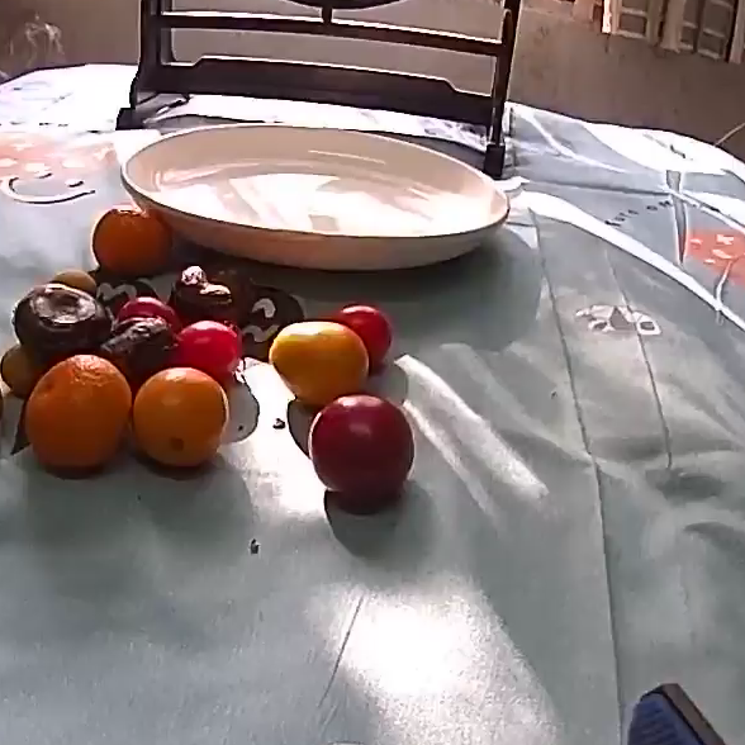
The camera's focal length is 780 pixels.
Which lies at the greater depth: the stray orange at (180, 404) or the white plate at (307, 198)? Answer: The white plate is the more distant one.
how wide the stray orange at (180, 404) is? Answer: I'd estimate 3.6 cm.
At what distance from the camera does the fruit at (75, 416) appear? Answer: Depth: 27.8 cm.
